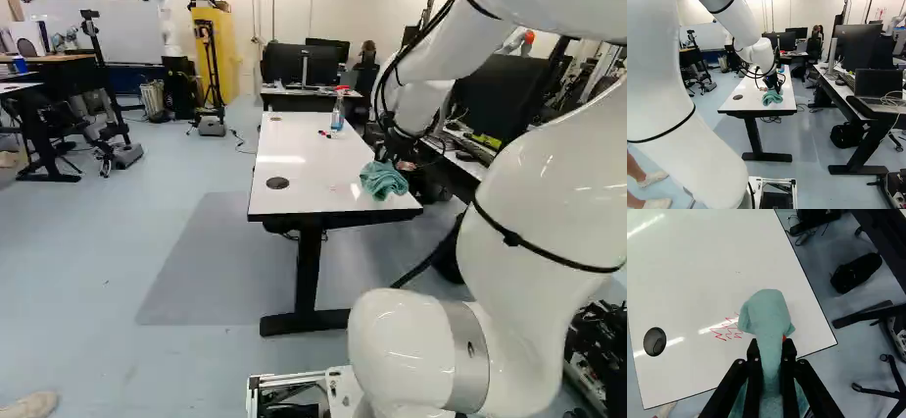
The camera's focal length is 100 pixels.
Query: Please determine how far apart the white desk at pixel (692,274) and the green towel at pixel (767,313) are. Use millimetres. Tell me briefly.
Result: ~306 mm
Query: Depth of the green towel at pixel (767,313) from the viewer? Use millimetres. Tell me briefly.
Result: Close to 175 mm.
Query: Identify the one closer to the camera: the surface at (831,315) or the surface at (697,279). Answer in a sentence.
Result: Pretty sure it's the surface at (697,279).
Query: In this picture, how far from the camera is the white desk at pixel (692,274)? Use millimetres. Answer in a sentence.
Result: Its depth is about 320 mm.
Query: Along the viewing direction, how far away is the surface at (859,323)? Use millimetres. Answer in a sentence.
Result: The depth is 999 mm.
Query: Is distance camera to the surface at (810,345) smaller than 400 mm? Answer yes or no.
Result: yes
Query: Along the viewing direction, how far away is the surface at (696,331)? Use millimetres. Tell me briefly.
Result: 290 mm, roughly.
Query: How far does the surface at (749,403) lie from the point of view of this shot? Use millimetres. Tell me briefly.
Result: About 84 mm.
